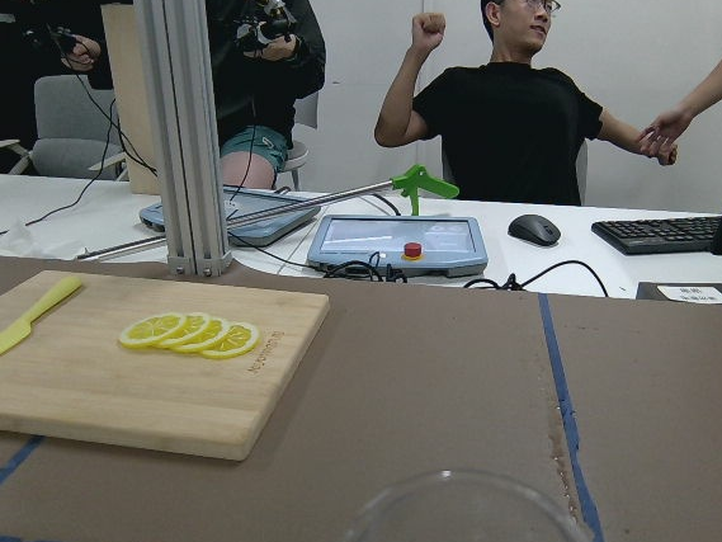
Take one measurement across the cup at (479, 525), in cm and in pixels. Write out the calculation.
Actual span ≈ 14.5 cm
Endpoints: (350, 525), (577, 525)
Apparent span = 577 - 350 = 227 px
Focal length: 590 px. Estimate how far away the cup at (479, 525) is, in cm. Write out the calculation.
Depth = focal length * actual span / apparent span = 590 * 14.5 / 227 = 37.7 cm
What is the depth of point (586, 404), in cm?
49.4
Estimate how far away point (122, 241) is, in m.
1.068
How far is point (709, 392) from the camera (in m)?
0.512
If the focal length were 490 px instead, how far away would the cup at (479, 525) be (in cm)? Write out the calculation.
Depth = focal length * actual span / apparent span = 490 * 14.5 / 227 = 31.3 cm
